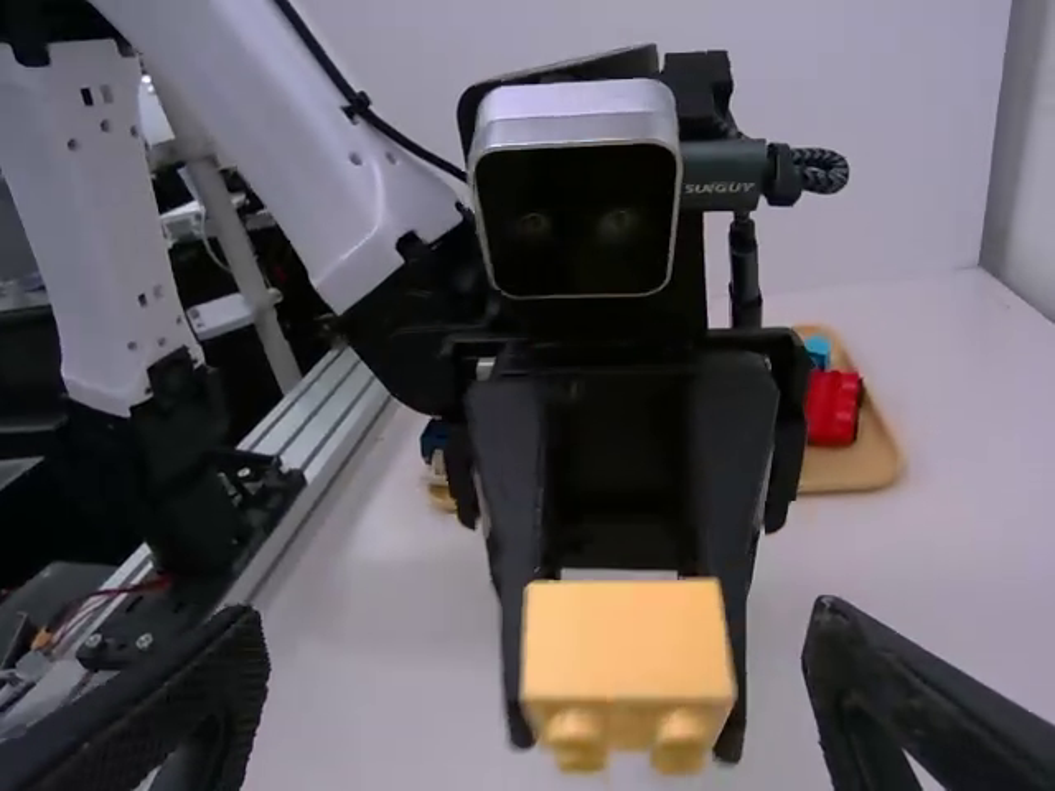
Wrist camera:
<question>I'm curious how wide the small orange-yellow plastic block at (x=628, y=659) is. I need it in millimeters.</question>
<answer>Approx. 32 millimeters</answer>
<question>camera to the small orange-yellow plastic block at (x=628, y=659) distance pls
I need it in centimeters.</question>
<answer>Approx. 9.9 centimeters</answer>
